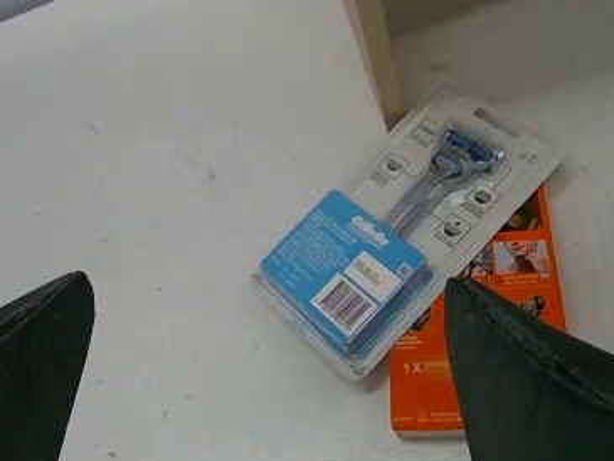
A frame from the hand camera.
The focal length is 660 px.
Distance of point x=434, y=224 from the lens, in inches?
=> Approximately 16.3 in.
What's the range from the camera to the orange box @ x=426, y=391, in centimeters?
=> It's about 37.1 cm away.
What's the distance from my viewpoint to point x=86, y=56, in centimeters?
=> Around 61.1 cm.
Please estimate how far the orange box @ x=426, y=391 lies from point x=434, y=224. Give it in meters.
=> They're about 0.103 m apart.
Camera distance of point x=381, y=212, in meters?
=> Approximately 0.425 m.
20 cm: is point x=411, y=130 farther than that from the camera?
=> yes
